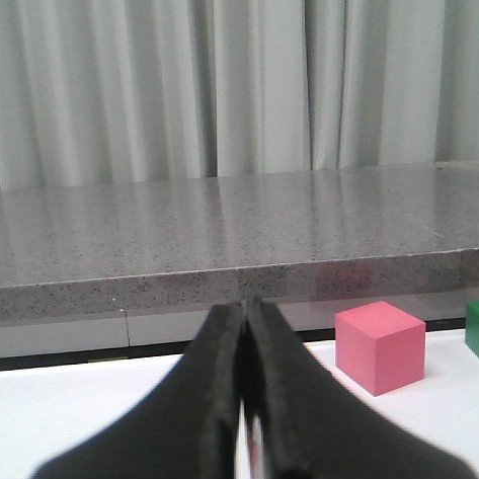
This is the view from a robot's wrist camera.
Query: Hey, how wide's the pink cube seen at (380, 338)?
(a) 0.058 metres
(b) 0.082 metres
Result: (b) 0.082 metres
